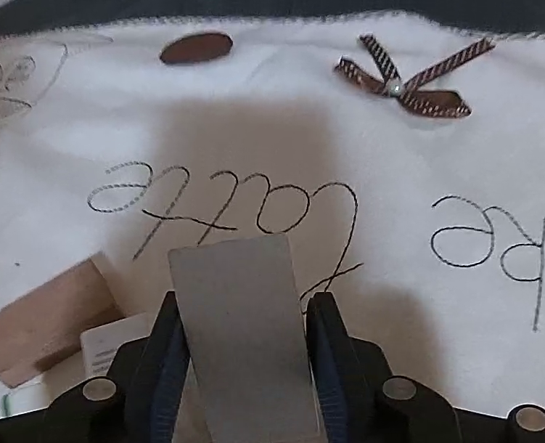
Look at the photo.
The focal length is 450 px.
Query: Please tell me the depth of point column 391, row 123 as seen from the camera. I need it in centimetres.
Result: 20.5
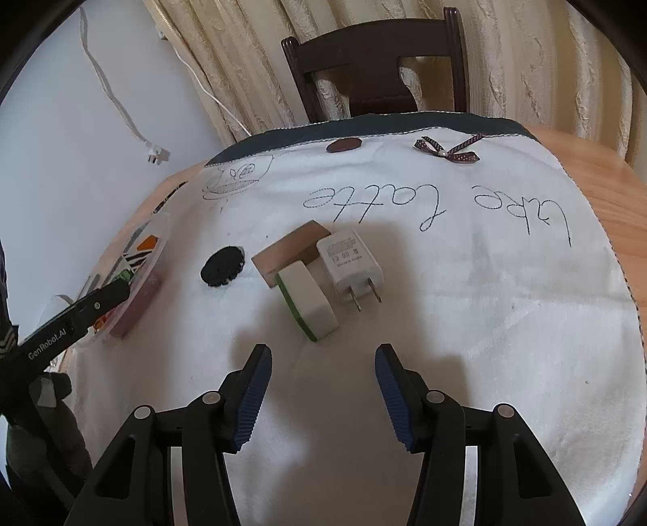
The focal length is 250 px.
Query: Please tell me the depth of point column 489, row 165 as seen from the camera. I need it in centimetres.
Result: 19.3
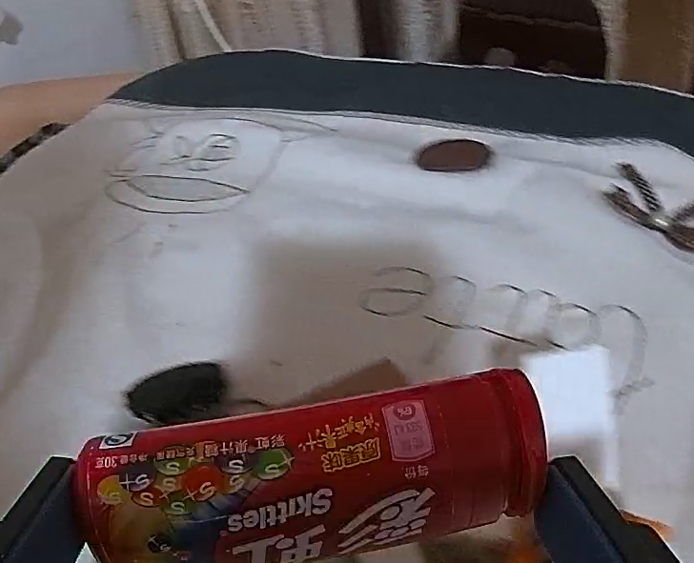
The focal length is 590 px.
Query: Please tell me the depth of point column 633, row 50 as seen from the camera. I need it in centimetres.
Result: 52.5
